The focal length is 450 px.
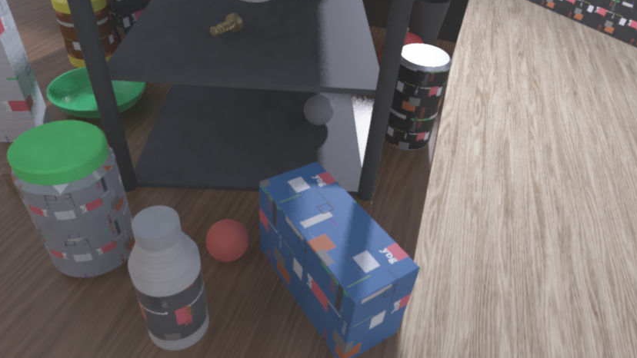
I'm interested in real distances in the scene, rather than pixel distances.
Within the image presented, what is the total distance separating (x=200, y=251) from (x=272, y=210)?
10.5 centimetres

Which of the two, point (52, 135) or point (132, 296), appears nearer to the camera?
point (52, 135)

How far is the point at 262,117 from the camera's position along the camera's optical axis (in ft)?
2.020

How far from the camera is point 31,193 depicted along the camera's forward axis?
340 millimetres

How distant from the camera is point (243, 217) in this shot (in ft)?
1.583

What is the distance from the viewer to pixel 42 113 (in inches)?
21.87

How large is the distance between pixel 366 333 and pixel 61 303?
261mm

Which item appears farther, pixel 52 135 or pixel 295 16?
pixel 295 16

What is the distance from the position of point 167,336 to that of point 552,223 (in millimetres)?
1745

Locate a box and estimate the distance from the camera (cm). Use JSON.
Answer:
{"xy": [334, 260], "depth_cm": 33.4}

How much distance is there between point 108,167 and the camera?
36.6cm

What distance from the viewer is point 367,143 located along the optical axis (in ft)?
1.536

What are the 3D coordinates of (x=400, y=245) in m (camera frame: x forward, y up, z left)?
(0.469, -0.069, -0.085)

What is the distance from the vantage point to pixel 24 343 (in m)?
0.364

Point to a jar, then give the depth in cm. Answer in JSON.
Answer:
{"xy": [74, 196], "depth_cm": 34.7}

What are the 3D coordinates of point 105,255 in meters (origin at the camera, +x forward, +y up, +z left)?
(0.400, -0.067, 0.186)

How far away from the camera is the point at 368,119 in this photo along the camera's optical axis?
0.643m

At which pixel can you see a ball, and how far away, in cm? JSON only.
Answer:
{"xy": [227, 240], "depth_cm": 41.3}

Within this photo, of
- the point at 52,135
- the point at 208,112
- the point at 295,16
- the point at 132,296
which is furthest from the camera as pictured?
the point at 208,112

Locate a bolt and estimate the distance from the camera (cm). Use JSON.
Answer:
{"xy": [229, 24], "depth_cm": 48.7}

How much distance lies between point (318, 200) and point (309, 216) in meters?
0.020
